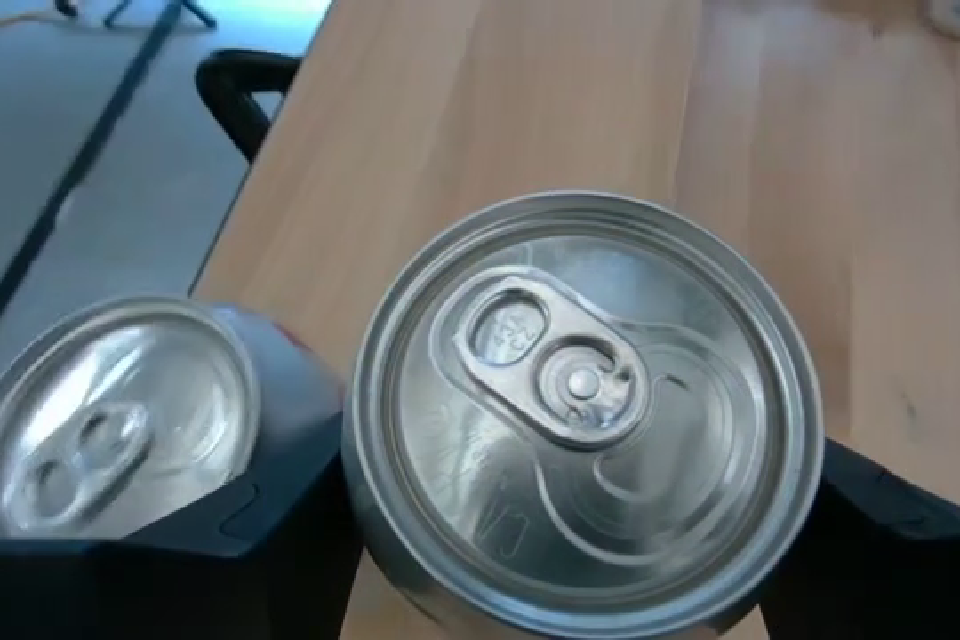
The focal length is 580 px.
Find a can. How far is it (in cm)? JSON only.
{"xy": [585, 434], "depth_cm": 6.3}
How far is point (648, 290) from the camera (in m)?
0.073
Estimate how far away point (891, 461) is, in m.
0.228
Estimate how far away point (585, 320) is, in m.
0.070
